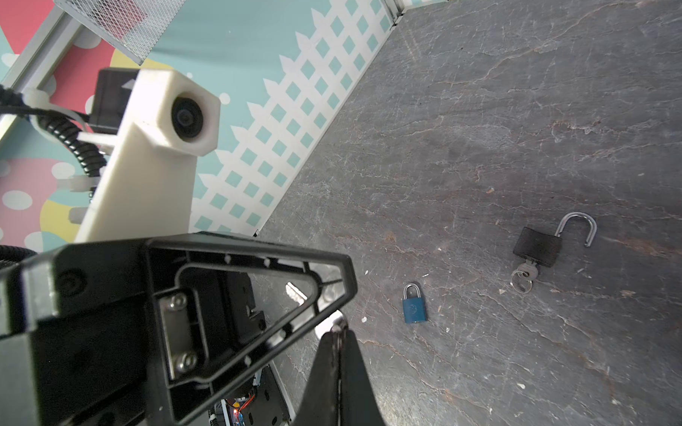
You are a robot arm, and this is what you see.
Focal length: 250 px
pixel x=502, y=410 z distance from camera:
230 millimeters.
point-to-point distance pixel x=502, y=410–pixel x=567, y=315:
98 millimeters.
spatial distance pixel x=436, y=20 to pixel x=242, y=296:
608 millimeters.
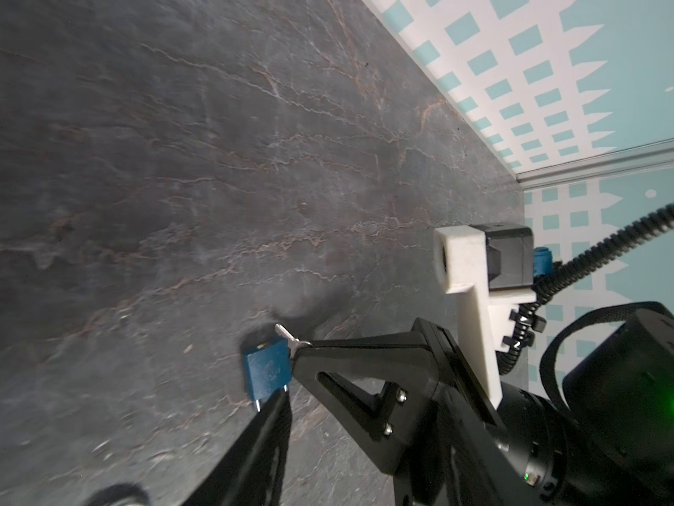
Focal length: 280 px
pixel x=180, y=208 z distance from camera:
147 millimeters.
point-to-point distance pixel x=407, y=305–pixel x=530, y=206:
520 millimeters.
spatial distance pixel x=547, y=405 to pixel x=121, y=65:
283 millimeters.
